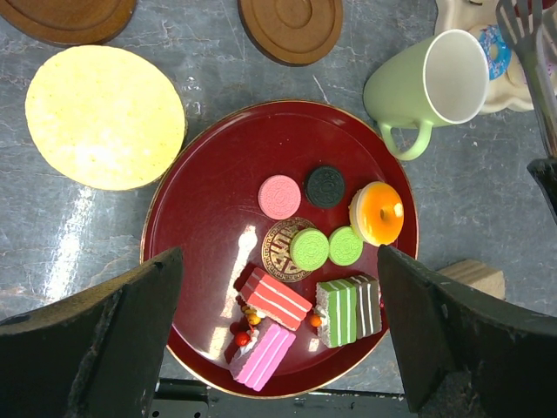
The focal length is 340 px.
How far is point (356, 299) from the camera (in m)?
0.371
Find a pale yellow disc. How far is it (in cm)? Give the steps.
Position in the image: (105, 116)
Edge pixels: (73, 180), (135, 55)
Apparent span = sqrt((135 - 73)^2 + (180 - 55)^2) = 140 px
Actual span: about 10.3 cm
Depth = focal length * actual span / apparent span = 340 * 10.3 / 140 = 25.0 cm
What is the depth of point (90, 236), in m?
0.290
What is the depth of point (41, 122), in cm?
23.5
